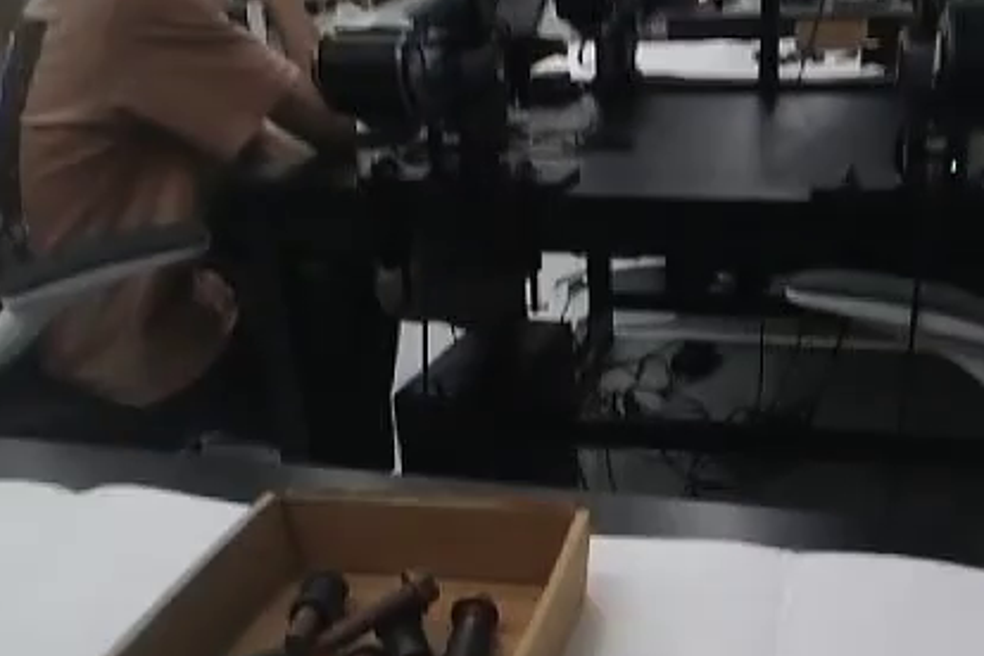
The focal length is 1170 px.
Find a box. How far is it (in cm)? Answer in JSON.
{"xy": [516, 552], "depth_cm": 54.0}
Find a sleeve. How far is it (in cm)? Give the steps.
Location: (193, 72)
Edges: (147, 119), (224, 17)
Apparent size = √((224 − 147)² + (119 − 17)²) = 128 px
Physical size ≈ 15.8 cm
Depth = focal length × physical size ÷ apparent size = 1170 × 15.8 ÷ 128 = 144.4 cm
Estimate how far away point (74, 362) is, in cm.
157.6
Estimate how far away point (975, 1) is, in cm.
96.2
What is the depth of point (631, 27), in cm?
200.0
